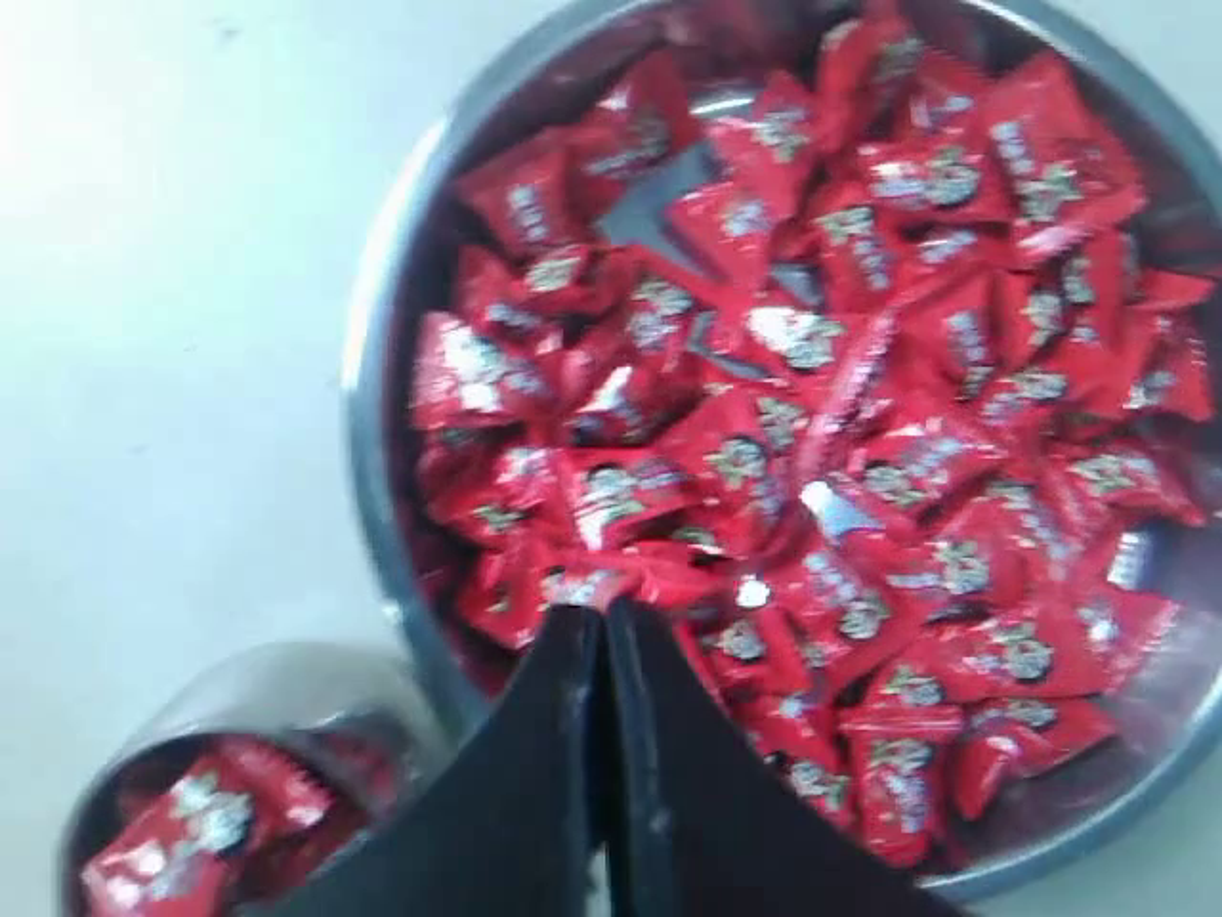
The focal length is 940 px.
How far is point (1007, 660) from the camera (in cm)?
24.8
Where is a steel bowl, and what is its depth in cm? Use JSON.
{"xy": [1058, 816], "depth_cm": 23.4}
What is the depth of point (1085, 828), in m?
0.230
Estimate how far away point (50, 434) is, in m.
0.262
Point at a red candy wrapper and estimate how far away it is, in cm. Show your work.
Pixel: (520, 190)
Edge pixels: (506, 153), (556, 247)
Size in the image = √((556 - 506)² + (247 - 153)²) = 106 px
True size ≈ 2.7 cm
Depth = focal length · true size / size in the image = 940 · 2.7 / 106 = 23.9 cm
